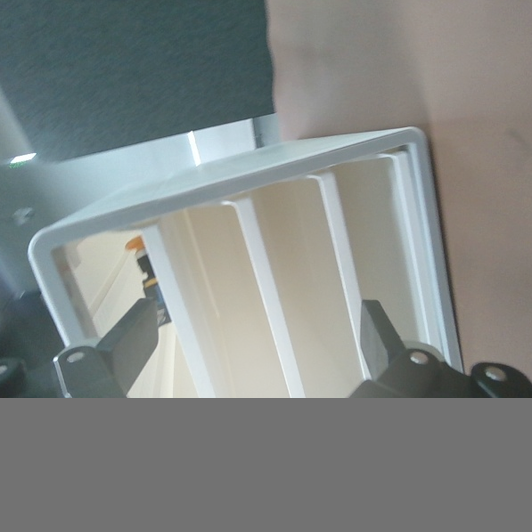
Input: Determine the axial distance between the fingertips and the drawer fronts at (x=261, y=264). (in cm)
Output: 9.2
